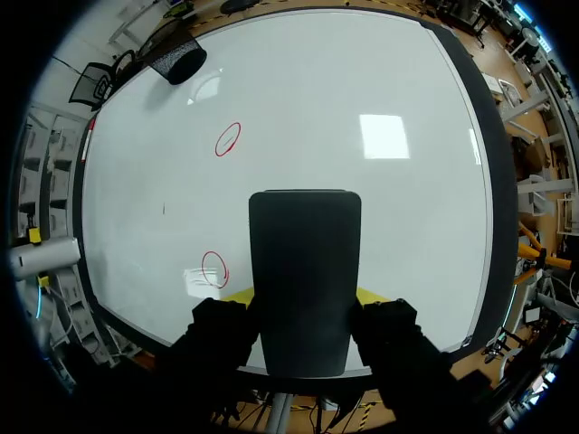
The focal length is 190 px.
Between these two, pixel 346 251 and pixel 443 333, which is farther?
pixel 443 333

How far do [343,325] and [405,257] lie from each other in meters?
0.132

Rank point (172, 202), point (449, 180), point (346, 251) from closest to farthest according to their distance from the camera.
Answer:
1. point (346, 251)
2. point (449, 180)
3. point (172, 202)

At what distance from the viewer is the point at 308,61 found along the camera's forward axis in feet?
0.611

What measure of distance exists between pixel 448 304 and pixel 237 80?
40.6 cm

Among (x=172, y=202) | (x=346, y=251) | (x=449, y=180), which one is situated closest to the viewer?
(x=346, y=251)

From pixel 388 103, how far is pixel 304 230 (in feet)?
0.644

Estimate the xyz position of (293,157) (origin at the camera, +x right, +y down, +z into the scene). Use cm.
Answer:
(-0.8, -6.2, 19.1)

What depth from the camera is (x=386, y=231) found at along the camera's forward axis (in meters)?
0.182

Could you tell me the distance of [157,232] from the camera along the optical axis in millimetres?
215

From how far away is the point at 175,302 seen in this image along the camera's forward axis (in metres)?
0.216

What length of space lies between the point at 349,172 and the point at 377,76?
0.140m

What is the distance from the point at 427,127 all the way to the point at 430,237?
13.0cm

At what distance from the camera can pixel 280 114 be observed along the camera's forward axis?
0.629 ft

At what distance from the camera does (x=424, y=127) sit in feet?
0.565

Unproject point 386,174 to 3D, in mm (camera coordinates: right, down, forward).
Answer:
(89, -44, 180)

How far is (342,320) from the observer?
8.5 centimetres

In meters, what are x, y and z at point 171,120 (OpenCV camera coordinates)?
(-0.194, -0.145, 0.209)

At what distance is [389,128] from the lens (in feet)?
0.584

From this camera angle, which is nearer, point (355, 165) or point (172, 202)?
point (355, 165)

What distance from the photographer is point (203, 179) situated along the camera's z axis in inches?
8.03

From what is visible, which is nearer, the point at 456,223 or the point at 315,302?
the point at 315,302

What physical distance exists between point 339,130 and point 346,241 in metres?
0.147
